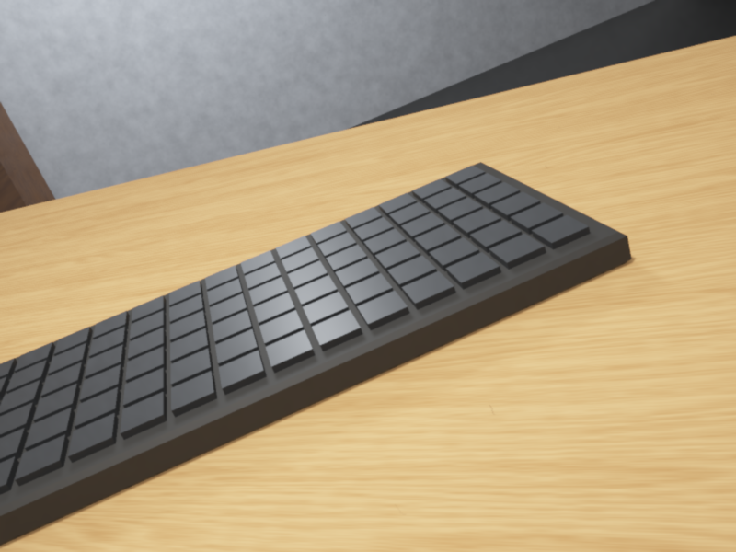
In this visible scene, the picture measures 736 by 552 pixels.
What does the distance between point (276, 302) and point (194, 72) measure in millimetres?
3021

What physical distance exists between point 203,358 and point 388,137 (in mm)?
298

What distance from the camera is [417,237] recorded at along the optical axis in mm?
306

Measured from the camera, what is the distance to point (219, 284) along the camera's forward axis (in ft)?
1.093

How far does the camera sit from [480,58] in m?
3.469

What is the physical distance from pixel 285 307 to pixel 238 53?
3047 mm

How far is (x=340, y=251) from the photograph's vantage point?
32.0 cm

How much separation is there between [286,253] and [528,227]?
4.75 inches

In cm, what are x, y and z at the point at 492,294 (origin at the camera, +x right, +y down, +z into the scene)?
(4.5, 0.7, 25.2)

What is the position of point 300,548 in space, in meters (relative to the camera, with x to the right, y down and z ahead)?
(-0.019, 0.075, 0.192)

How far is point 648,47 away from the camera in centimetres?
293.2

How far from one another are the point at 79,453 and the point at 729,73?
1.306ft

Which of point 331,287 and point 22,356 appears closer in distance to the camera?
point 331,287

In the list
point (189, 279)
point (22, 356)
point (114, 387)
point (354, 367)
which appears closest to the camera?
point (354, 367)

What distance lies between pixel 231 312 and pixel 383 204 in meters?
0.101

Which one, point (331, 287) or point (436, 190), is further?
point (436, 190)

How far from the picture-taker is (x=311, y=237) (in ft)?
1.166

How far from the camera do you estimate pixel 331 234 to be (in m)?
0.343

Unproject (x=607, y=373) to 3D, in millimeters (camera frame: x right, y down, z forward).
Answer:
(74, 30, 214)

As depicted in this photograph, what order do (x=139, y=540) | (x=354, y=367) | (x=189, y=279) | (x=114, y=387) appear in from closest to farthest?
(x=139, y=540) → (x=354, y=367) → (x=114, y=387) → (x=189, y=279)

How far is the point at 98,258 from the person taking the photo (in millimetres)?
494

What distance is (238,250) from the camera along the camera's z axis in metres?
0.415

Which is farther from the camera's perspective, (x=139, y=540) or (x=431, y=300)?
(x=431, y=300)
